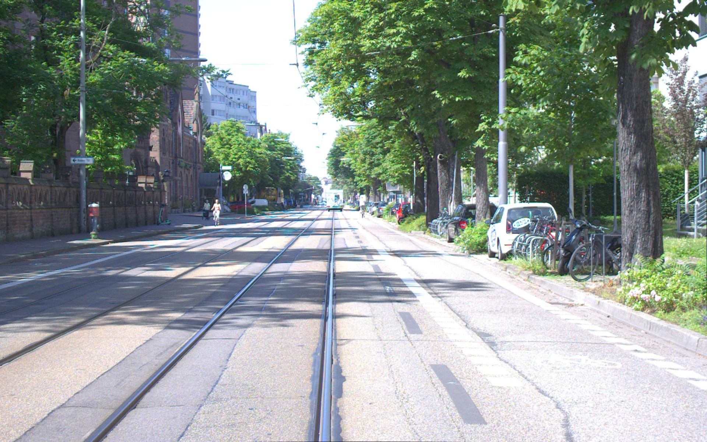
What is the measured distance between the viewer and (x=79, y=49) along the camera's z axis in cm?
6169

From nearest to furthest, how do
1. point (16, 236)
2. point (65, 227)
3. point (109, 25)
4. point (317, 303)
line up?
point (317, 303), point (16, 236), point (65, 227), point (109, 25)

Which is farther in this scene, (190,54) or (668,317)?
(190,54)

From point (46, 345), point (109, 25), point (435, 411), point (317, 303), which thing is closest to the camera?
point (435, 411)

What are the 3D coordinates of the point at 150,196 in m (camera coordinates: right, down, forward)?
(-11.31, -1.14, 71.19)

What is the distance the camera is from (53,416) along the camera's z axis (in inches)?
349

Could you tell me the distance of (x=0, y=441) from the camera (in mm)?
7984

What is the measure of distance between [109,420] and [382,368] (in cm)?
315

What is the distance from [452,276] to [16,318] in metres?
10.8

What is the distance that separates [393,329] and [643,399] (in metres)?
5.56

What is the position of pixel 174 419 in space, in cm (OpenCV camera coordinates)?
(-126, 143, 896)

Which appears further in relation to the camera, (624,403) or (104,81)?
(104,81)

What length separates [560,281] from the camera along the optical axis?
22.9 m

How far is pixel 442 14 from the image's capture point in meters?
37.7

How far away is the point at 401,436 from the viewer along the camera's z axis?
26.8 ft

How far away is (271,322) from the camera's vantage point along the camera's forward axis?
15.7 metres

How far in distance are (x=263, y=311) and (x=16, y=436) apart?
30.1 ft

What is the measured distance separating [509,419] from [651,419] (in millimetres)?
1045

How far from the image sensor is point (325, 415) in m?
9.16

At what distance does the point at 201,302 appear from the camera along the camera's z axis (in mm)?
18861

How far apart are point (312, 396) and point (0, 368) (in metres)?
3.41

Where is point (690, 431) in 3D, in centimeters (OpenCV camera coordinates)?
(230, 144, 854)

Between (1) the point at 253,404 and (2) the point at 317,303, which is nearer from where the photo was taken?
(1) the point at 253,404
